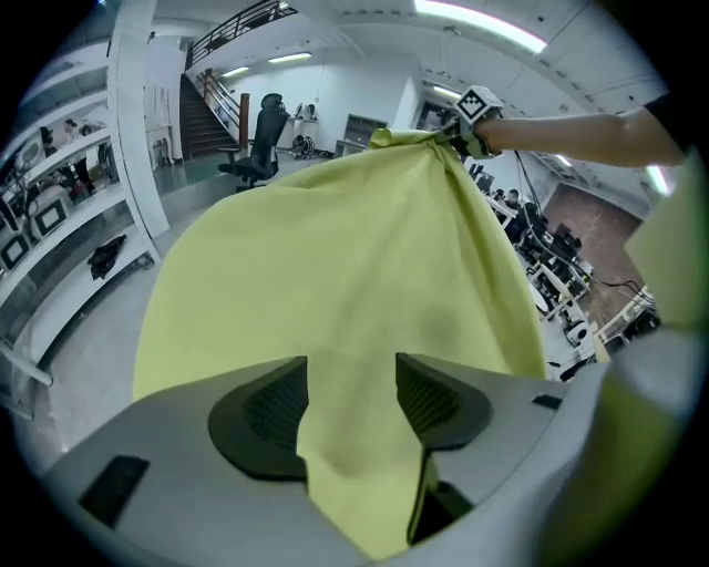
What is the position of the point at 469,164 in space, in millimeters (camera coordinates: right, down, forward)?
(3465, -3356, 3739)

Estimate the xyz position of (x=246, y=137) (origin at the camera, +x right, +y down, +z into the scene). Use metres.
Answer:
(-2.322, -3.100, 2.647)

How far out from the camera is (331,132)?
2.907 metres

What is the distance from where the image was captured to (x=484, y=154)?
262 mm

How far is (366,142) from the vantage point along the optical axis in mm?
2816

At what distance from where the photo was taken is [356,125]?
2682mm

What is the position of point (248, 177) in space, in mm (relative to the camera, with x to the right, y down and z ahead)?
(-1178, -1149, 1558)

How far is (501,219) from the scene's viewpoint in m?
2.201

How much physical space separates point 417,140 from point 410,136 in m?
0.021

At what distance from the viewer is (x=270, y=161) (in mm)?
1393

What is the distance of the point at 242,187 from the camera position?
1.682 metres

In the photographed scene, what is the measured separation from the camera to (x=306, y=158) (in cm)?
262.7

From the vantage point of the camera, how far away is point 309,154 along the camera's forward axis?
108.86 inches
